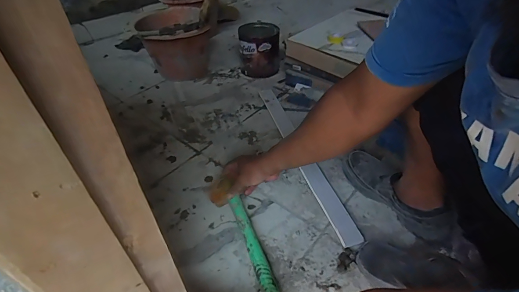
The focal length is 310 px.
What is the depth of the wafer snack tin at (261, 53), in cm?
112.9
